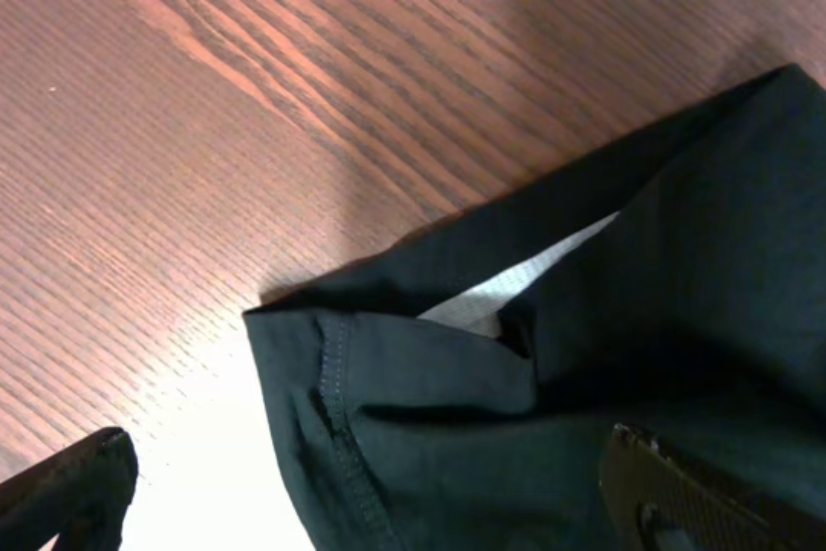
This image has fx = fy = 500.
How far am I from the dark fabric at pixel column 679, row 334, measured at the fingertips, in cm? A rough figure will do. Return JSON.

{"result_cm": 17}

